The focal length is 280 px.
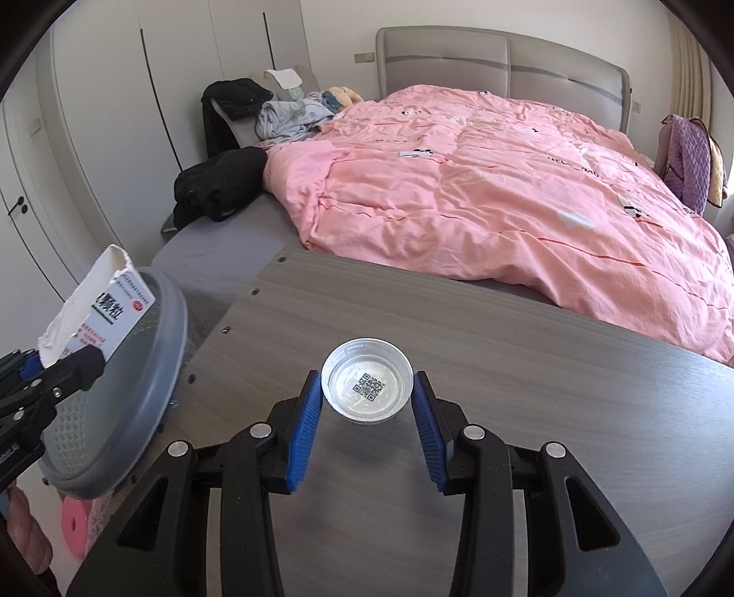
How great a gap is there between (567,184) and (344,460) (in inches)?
26.76

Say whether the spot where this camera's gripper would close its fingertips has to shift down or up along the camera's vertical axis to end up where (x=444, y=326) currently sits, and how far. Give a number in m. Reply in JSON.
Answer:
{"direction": "up", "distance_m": 0.024}

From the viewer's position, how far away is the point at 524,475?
0.06 m

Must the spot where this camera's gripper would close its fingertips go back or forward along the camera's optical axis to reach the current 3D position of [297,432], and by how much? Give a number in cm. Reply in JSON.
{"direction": "back", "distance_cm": 5.0}

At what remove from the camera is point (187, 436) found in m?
0.14

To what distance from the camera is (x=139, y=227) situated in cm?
103.2

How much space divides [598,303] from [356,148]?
726 mm

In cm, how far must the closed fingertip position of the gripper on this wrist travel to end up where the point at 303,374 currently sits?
6.0

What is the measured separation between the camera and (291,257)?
251 millimetres

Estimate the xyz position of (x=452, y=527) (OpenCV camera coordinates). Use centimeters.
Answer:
(4.2, 10.8, 10.3)

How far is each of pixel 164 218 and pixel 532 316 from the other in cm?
161.7

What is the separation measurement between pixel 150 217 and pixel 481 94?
79.94 inches

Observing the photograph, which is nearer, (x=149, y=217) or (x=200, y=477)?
(x=200, y=477)

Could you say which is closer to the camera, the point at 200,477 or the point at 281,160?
the point at 200,477

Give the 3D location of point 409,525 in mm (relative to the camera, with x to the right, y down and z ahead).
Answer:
(21, 107, 108)

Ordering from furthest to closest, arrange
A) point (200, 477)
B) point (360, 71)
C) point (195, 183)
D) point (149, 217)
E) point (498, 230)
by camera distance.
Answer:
point (360, 71)
point (149, 217)
point (195, 183)
point (498, 230)
point (200, 477)

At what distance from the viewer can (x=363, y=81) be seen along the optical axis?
161.0 centimetres

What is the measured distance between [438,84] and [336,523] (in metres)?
2.17

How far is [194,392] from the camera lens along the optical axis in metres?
0.17

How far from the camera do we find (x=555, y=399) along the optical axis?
0.452ft

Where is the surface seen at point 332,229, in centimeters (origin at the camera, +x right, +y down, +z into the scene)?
(-5.8, -13.0, 45.5)

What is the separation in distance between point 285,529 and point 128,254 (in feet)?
4.94

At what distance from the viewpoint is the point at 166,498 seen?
4.3 cm

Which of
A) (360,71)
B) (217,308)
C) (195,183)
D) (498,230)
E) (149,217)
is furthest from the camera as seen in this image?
(360,71)

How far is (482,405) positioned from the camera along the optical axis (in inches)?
5.70

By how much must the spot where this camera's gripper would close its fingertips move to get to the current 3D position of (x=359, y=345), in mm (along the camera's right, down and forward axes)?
(-5, -19, 1)

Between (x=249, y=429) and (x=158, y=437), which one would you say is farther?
(x=158, y=437)
